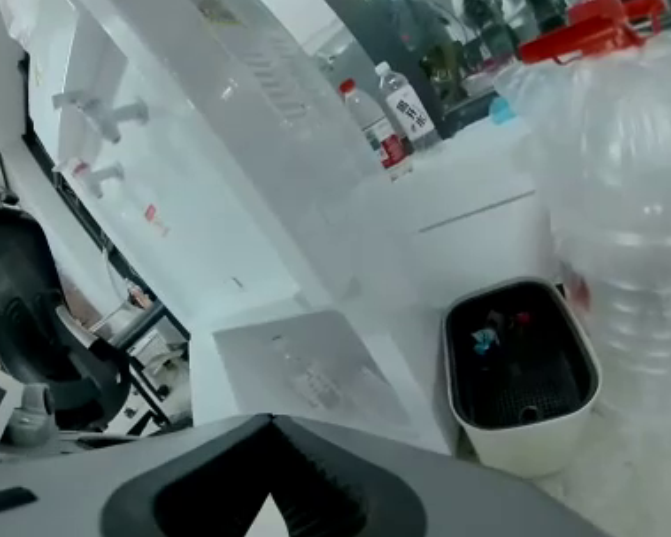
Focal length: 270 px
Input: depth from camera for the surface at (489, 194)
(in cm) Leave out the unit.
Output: 44.4
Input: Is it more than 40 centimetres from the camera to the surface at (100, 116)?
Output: no
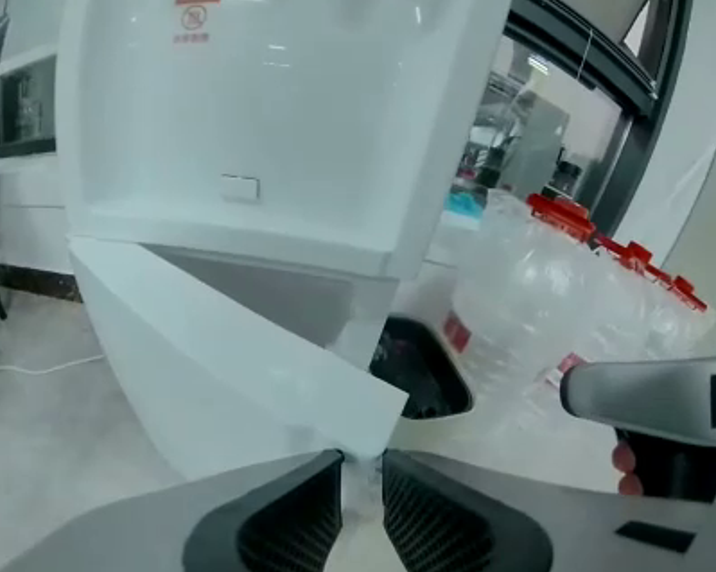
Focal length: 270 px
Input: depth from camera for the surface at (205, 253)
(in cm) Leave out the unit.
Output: 19.1
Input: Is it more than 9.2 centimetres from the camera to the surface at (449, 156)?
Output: yes
